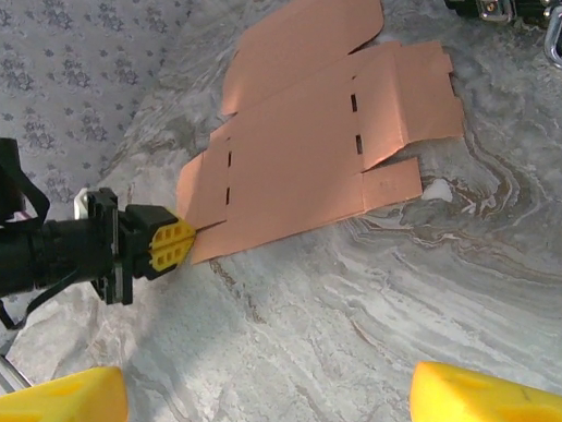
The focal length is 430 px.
Estimate the distance between the camera and the paper box @ 306,148. Report lengths in inches. Leave out the unit. 15.9
From pixel 419,148, how far is the paper box @ 306,148 in inches? Leave out the unit. 4.4
Give me the difference in range between pixel 561,13 and pixel 533,399, the first being farther. Report lengths in inches. Leave out the unit. 8.1
